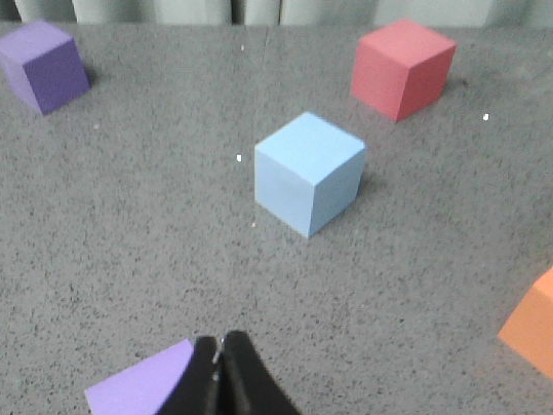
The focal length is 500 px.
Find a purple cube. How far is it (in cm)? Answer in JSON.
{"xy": [38, 53], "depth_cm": 48.0}
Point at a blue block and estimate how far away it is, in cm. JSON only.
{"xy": [310, 163], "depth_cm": 36.6}
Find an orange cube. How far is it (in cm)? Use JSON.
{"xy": [526, 331], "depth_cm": 31.2}
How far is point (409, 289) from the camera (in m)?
0.363
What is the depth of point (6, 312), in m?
0.371
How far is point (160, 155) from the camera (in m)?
0.469
